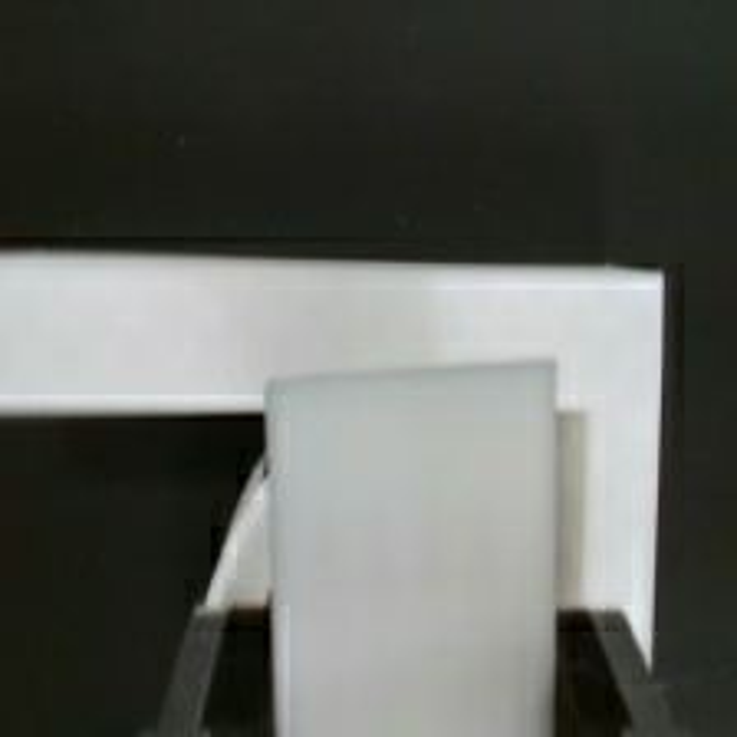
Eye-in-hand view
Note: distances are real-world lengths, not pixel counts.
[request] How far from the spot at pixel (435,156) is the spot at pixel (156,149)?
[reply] It comes to 83 mm.
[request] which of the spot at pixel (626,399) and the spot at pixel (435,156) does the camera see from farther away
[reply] The spot at pixel (435,156) is the more distant one.
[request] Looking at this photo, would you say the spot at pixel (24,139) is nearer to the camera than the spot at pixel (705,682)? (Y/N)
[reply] Y
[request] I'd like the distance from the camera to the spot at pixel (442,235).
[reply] Close to 159 mm.
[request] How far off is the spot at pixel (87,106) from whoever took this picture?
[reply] Depth: 151 mm.
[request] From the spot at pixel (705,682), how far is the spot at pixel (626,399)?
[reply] Approximately 83 mm.
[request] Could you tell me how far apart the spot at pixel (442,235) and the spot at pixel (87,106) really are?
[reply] The distance is about 106 mm.
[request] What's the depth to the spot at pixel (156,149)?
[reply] The camera is 152 mm from the spot at pixel (156,149).
